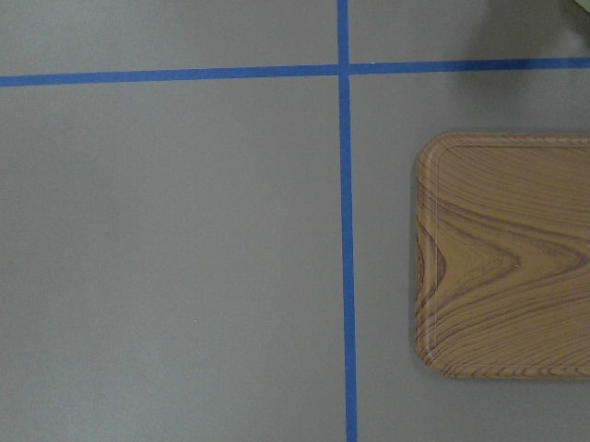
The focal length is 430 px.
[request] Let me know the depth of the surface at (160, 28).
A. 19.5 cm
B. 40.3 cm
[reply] B
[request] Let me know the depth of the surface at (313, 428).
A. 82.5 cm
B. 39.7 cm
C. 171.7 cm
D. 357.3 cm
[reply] B
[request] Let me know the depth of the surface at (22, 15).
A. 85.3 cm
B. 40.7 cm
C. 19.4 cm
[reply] B
